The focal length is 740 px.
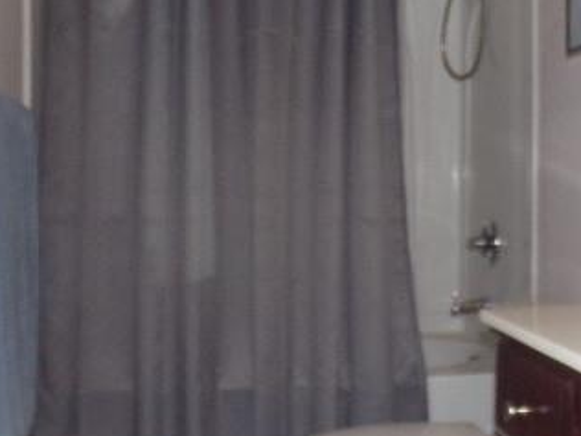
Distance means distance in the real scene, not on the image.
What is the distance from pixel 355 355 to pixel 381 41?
0.91m

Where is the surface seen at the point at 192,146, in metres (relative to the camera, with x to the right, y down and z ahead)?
(-0.26, -0.20, 2.07)

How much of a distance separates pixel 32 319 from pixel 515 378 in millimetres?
1150

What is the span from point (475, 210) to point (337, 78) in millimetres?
936

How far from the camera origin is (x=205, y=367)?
2.14m

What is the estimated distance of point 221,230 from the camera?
2119mm

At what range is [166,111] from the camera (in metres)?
2.09

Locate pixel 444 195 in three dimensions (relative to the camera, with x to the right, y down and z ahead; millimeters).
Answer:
(612, -88, 2884)

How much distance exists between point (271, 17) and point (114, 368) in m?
1.07

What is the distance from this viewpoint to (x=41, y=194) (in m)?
2.06

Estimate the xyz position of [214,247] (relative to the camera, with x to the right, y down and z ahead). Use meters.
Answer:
(-0.21, 0.08, 2.10)

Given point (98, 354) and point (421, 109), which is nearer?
point (98, 354)

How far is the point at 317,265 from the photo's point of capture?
2.12 m

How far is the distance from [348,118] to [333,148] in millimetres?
101

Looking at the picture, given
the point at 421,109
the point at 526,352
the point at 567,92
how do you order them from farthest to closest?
the point at 421,109 → the point at 567,92 → the point at 526,352

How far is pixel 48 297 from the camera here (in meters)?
2.08

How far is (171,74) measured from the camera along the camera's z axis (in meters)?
2.10

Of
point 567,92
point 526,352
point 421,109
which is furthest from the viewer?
point 421,109

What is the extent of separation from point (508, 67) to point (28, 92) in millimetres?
1480

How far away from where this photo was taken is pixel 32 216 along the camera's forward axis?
1.80 m

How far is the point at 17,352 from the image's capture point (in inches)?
64.0

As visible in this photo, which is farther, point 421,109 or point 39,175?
point 421,109

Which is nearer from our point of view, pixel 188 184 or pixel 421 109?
pixel 188 184
